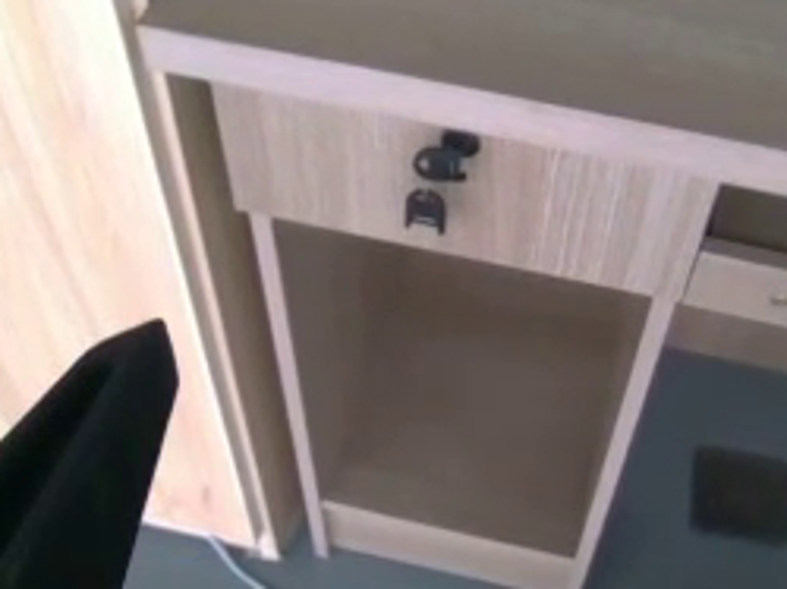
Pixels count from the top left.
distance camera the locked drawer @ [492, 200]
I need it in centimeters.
58.8
